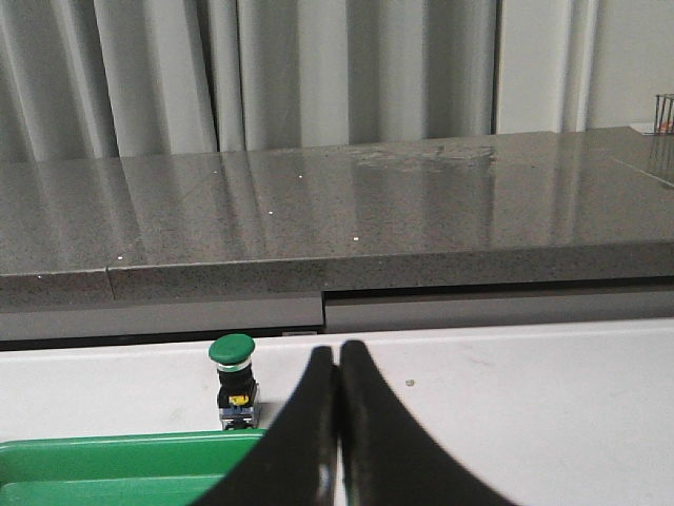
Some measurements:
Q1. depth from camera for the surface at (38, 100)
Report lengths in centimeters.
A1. 111.8

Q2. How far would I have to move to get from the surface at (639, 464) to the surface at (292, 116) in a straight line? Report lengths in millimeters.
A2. 942

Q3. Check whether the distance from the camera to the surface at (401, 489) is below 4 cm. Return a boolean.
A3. false

